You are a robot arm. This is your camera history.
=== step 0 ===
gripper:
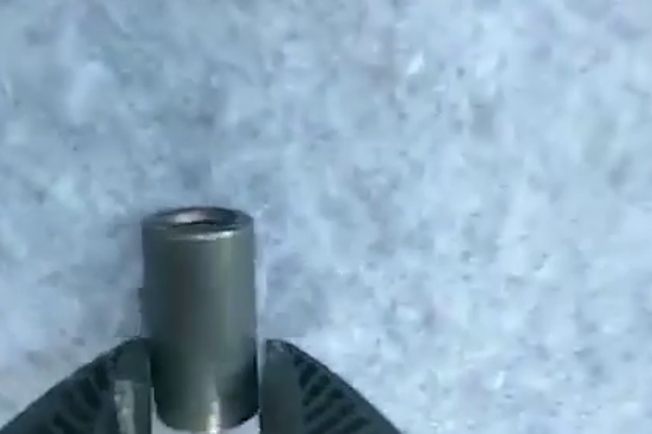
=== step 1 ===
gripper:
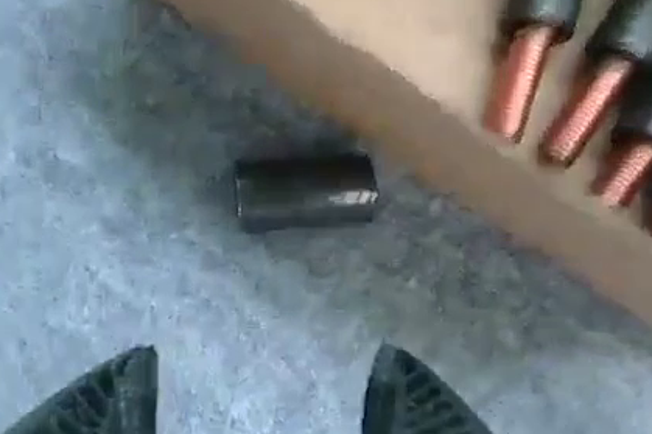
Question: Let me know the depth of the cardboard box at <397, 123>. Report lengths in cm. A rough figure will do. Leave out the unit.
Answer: 16

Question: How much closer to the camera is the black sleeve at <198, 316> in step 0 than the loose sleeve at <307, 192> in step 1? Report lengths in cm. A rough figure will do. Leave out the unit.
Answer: 8

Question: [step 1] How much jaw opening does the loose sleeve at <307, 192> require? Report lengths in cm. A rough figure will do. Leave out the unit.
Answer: 2

